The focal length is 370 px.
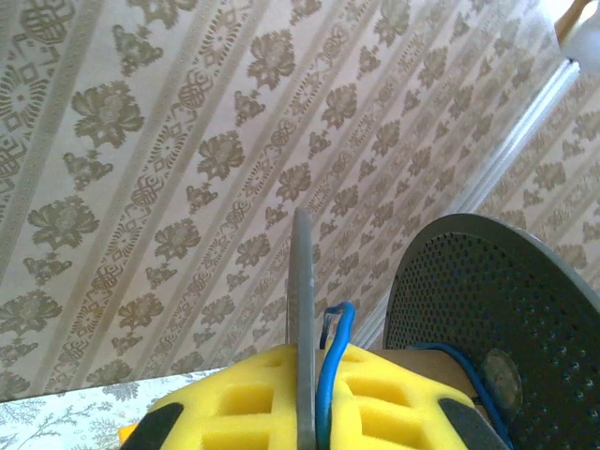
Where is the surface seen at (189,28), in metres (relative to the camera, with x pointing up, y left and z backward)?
(0.199, 0.115, -0.366)

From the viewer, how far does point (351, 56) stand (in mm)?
499

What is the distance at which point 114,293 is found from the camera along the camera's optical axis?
0.50 metres

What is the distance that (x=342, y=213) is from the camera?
0.70 metres

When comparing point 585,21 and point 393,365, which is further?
point 585,21

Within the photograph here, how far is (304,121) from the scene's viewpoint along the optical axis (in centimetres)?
51.8

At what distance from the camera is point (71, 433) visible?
1.651 ft

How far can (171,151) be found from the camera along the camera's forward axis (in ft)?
1.41

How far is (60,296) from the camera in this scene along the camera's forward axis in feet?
1.49

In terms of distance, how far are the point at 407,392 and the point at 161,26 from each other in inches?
15.49

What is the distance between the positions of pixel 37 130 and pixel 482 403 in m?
0.41

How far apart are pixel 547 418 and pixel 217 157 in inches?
17.36

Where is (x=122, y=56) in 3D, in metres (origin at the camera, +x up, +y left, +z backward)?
(0.162, 0.173, -0.346)

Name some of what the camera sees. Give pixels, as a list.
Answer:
- blue cable (334,361)

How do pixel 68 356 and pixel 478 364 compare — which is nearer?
pixel 478 364

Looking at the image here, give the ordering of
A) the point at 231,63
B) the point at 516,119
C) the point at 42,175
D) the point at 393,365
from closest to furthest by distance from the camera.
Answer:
1. the point at 393,365
2. the point at 42,175
3. the point at 231,63
4. the point at 516,119

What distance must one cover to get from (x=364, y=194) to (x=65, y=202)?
489mm

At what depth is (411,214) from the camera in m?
0.86
